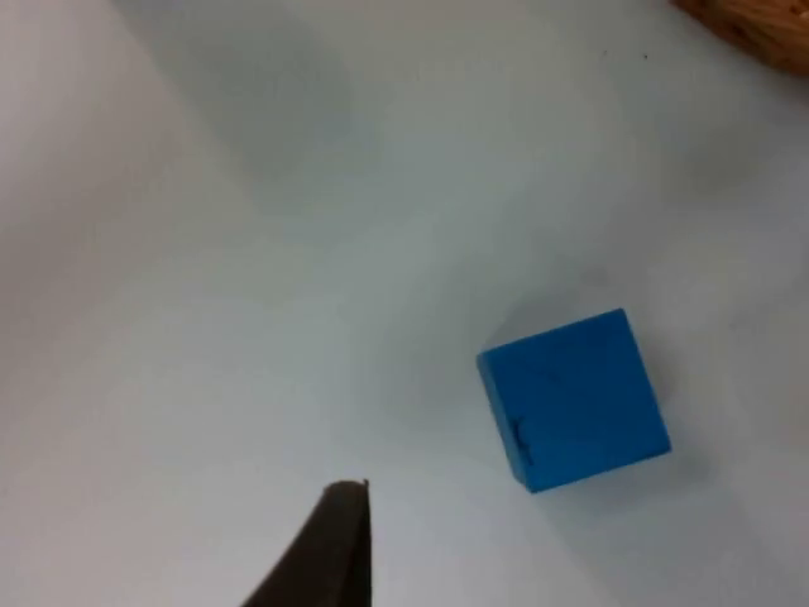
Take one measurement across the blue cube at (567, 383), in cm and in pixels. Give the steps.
Physical size ≈ 4.8 cm
Opposite edges: (551, 331), (596, 473)
Size in the image = sqrt((596 - 551)^2 + (473 - 331)^2) = 149 px
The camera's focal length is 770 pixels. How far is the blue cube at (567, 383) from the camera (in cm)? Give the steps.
Depth = focal length * physical size / size in the image = 770 * 4.8 / 149 = 24.8 cm
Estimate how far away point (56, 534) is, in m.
0.299
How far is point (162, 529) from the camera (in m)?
0.298
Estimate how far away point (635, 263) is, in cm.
30.2
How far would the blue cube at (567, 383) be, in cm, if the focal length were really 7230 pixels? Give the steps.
Depth = focal length * physical size / size in the image = 7230 * 4.8 / 149 = 232.9 cm
